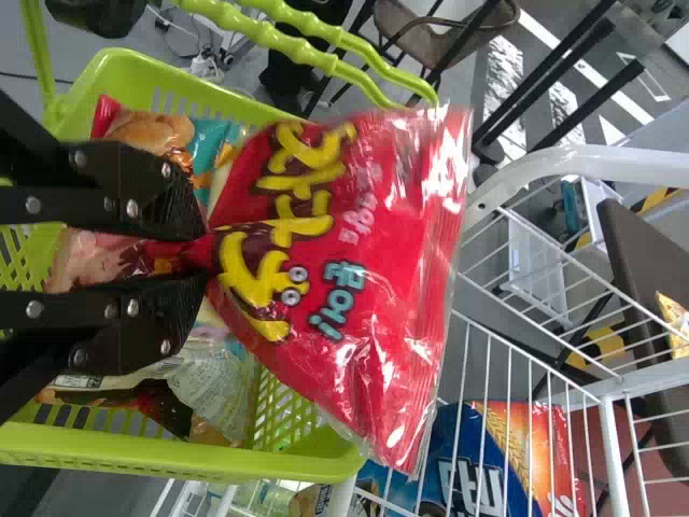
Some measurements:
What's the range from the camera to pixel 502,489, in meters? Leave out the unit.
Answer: 0.340
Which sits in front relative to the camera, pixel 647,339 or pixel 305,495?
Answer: pixel 305,495
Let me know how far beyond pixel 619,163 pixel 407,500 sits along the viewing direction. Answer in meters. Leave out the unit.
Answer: 0.127
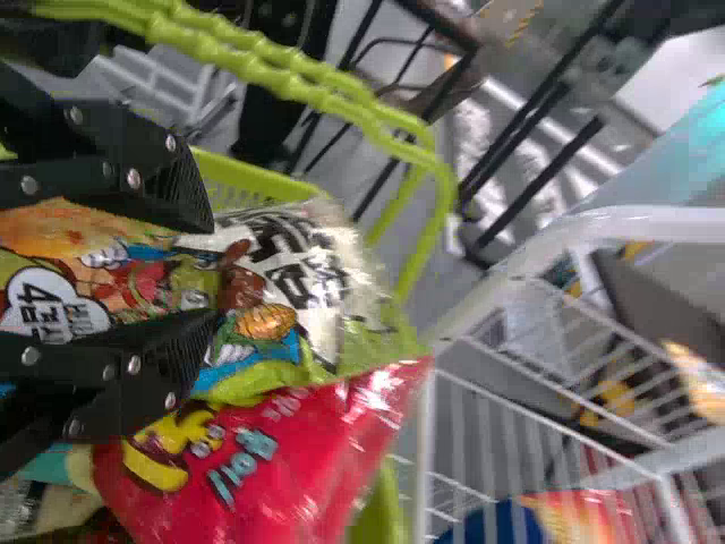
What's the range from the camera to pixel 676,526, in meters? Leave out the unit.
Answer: 0.358
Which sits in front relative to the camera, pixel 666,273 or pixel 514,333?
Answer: pixel 666,273
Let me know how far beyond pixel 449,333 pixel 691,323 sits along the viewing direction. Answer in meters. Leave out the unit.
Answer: 0.889
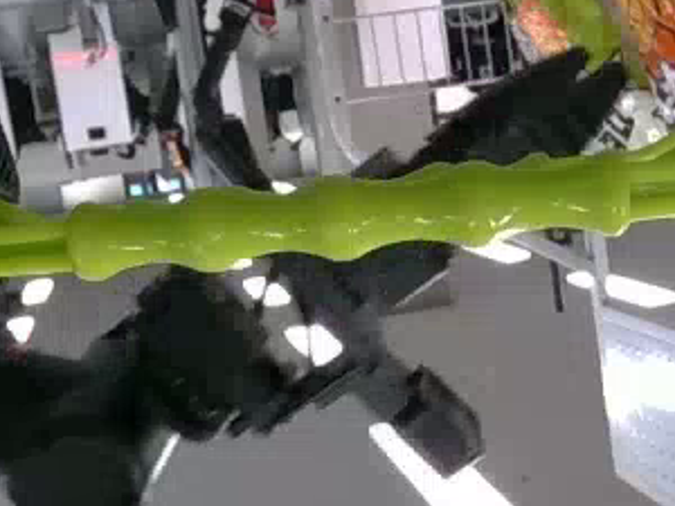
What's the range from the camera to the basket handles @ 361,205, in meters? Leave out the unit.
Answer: 0.145
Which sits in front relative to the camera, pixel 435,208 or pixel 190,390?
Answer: pixel 435,208
